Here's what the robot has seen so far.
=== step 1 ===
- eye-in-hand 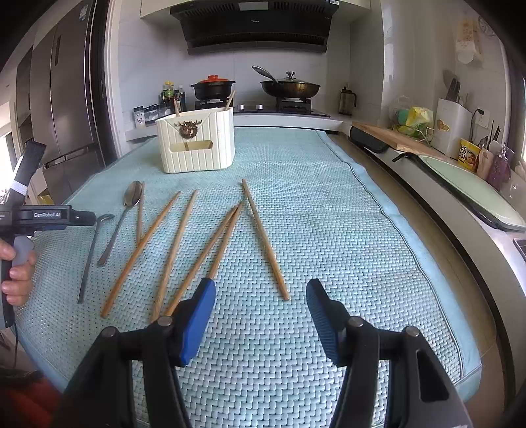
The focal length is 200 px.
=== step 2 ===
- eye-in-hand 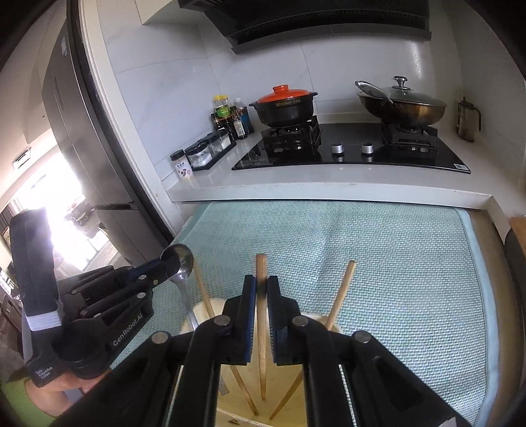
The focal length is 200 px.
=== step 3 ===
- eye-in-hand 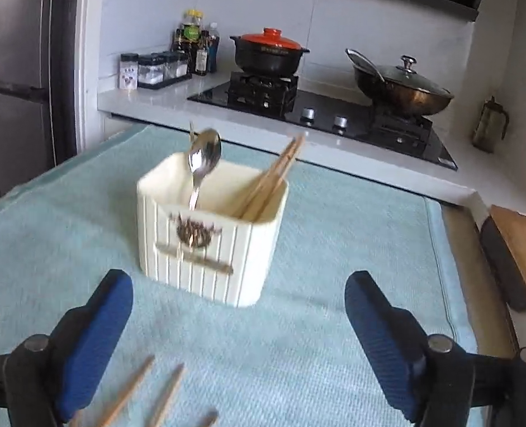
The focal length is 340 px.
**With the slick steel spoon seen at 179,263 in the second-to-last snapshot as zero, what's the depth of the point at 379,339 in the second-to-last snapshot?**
The depth gap between the slick steel spoon seen at 179,263 in the second-to-last snapshot and the farther point at 379,339 in the second-to-last snapshot is 3.1 centimetres.

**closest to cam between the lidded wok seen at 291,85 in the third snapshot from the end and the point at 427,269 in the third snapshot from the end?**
Weighing the lidded wok seen at 291,85 in the third snapshot from the end against the point at 427,269 in the third snapshot from the end for camera distance, the nearer is the point at 427,269 in the third snapshot from the end.

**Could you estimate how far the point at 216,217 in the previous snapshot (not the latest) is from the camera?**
The depth at the point at 216,217 in the previous snapshot (not the latest) is 55.8 centimetres.

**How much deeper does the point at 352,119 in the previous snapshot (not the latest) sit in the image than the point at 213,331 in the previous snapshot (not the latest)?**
The offset in depth of the point at 352,119 in the previous snapshot (not the latest) relative to the point at 213,331 in the previous snapshot (not the latest) is 68.6 centimetres.

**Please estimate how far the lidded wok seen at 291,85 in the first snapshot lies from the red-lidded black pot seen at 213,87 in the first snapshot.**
The segment joining the lidded wok seen at 291,85 in the first snapshot and the red-lidded black pot seen at 213,87 in the first snapshot has a length of 40.4 centimetres.

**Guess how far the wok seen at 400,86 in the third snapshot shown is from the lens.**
As far as I can tell, the wok seen at 400,86 in the third snapshot shown is 80.2 centimetres from the camera.

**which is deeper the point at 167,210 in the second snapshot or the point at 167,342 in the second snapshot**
From the camera's viewpoint, the farther of the point at 167,210 in the second snapshot and the point at 167,342 in the second snapshot is the point at 167,210 in the second snapshot.

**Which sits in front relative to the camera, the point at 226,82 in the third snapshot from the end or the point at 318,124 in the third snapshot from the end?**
Of the two, the point at 226,82 in the third snapshot from the end and the point at 318,124 in the third snapshot from the end, the one nearest the camera is the point at 318,124 in the third snapshot from the end.

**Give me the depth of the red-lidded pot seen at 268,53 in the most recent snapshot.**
From where the picture was taken, the red-lidded pot seen at 268,53 in the most recent snapshot is about 91.6 centimetres away.

